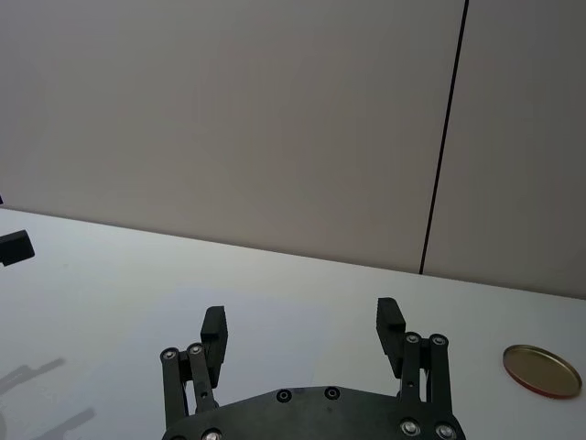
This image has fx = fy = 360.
how far between the surface at [138, 189] and the surface at [66, 269]
I need it in mm.
Answer: 171
Please tell me whether the surface at [375, 401] or the surface at [65, 360] is farther from the camera.
Answer: surface at [65, 360]
Depth reading at the surface at [138, 189], in mm?
Answer: 615
What distance separates the surface at [66, 269] from the camera, in mm?
Answer: 512
How far back from the lens is the surface at [365, 27], in mm?
Answer: 424
Estimate depth: the surface at [461, 76]. I need it in mm.
Answer: 416
please estimate depth for the surface at [461, 293]
I need it in mm.
Answer: 487
From the surface at [375, 401], how far is the surface at [65, 360], in mm?
Answer: 368
